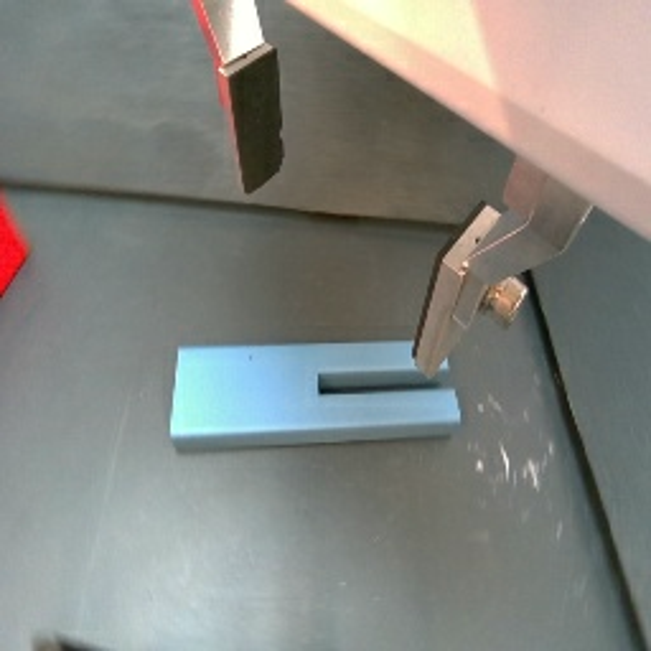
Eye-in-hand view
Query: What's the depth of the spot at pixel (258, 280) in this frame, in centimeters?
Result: approximately 26.0 centimeters
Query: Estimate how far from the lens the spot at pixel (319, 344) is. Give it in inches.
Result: approximately 9.5 inches
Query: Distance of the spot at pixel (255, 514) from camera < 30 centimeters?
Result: yes
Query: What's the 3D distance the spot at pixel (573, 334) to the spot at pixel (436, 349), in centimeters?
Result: approximately 16.1 centimeters
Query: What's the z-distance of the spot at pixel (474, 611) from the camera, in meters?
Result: approximately 0.183 meters
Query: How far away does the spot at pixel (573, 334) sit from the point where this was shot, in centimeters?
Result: approximately 23.7 centimeters
